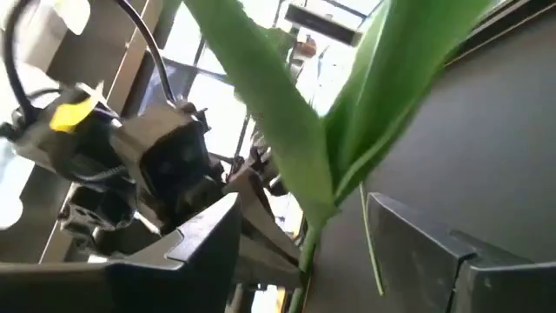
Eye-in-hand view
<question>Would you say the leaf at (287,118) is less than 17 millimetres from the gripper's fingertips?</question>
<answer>No.</answer>
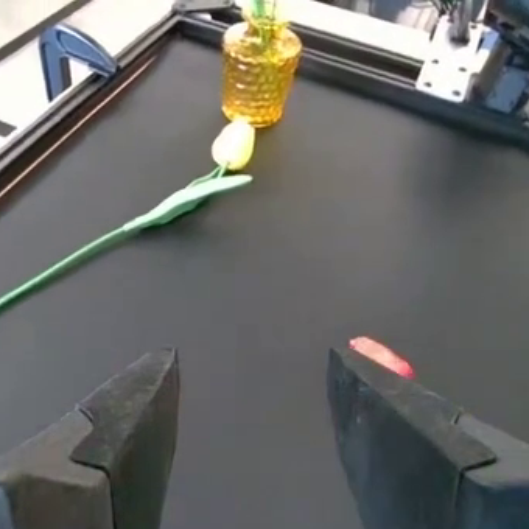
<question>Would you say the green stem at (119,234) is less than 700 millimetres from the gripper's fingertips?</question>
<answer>Yes.</answer>
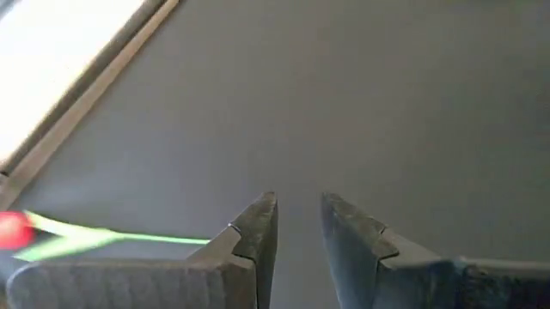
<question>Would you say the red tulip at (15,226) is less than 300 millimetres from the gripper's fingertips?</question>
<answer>No.</answer>
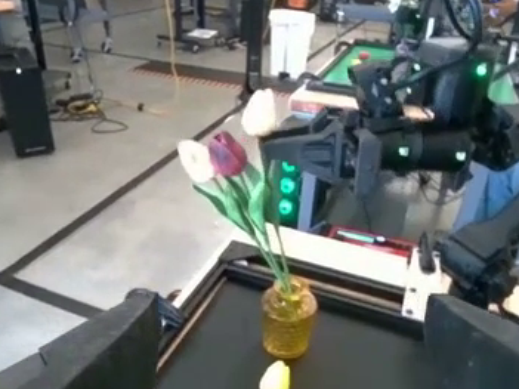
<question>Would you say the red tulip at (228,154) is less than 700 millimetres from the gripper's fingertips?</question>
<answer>Yes.</answer>
